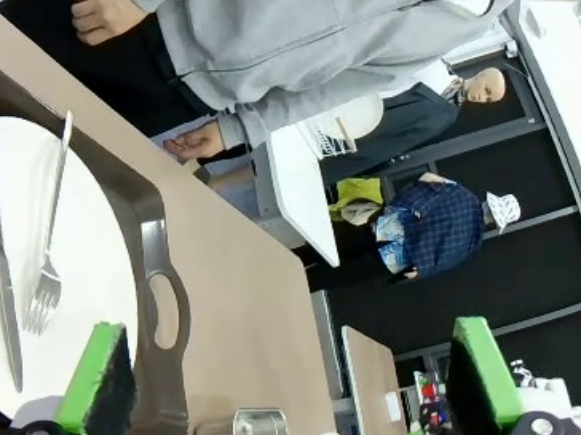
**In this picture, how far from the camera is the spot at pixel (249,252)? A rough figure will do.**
99 cm

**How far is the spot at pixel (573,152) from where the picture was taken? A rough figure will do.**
374 cm

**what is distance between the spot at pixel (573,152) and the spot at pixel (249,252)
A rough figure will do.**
347 cm

